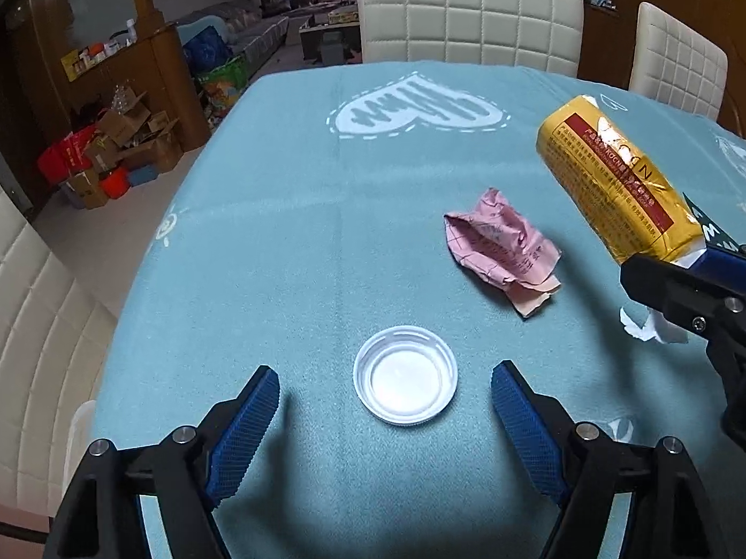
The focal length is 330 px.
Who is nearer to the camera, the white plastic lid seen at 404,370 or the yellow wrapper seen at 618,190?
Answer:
The yellow wrapper
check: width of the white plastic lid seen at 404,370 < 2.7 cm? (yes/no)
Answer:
No
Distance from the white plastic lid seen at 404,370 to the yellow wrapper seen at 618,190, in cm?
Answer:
10.9 cm
